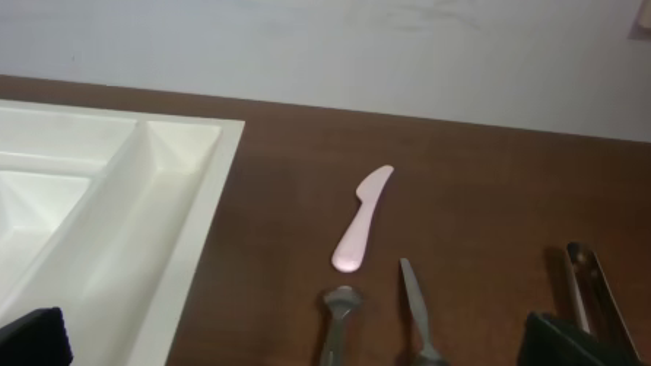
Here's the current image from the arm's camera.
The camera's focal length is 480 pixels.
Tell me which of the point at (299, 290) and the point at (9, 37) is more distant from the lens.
The point at (9, 37)

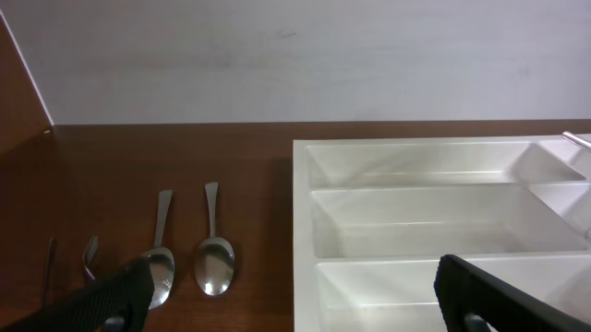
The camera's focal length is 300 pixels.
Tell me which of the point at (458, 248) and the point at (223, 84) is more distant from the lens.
The point at (223, 84)

